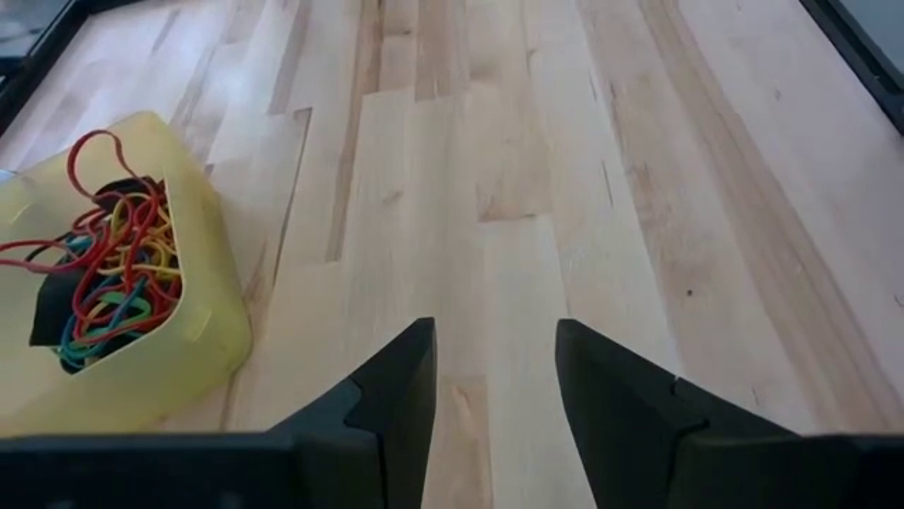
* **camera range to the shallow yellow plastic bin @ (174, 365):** 22.2cm
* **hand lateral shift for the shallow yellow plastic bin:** left: 14.8cm
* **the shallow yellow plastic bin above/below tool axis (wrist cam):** down: 7.0cm
